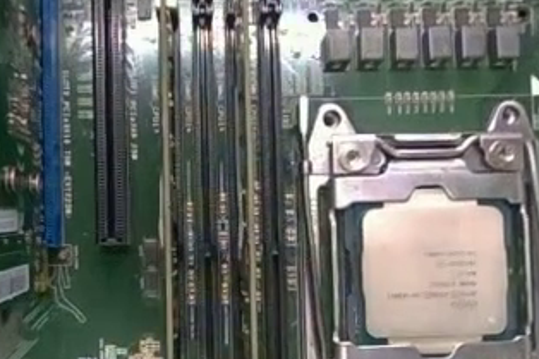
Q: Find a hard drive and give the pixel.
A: Not found.
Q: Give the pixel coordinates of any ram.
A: (254, 208)
